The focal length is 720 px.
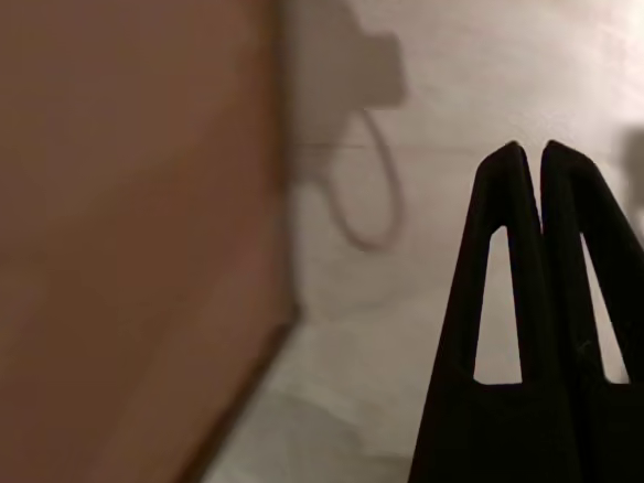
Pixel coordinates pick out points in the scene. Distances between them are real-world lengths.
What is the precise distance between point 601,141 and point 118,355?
1.511 feet

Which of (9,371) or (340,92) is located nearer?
(9,371)

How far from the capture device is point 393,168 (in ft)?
2.33

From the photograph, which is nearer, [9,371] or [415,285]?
[9,371]

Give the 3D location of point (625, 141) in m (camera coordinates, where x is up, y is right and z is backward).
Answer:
(0.096, 0.288, -0.644)

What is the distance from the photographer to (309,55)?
69.9 centimetres

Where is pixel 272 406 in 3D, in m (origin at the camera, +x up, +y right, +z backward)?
(-0.180, -0.051, -0.827)

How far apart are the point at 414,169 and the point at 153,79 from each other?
12.25 inches

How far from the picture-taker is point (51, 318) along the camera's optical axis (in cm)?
38.0

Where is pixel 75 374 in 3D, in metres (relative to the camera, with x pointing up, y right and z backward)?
(-0.066, -0.122, -0.402)

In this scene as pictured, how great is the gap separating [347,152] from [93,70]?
0.35 meters

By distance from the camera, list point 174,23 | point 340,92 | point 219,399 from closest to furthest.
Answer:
point 174,23 < point 219,399 < point 340,92

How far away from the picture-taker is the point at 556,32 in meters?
0.63

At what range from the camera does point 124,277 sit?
443 mm

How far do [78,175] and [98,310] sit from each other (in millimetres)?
75

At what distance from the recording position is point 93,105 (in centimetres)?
40.1

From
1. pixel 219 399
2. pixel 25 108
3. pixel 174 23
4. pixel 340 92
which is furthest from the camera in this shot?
pixel 340 92

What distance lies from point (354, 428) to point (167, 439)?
342mm

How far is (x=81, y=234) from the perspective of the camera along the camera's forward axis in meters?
0.40

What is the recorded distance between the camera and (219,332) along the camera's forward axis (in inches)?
23.27

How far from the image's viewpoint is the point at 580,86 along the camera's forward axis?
641 millimetres

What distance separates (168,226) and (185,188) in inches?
1.40
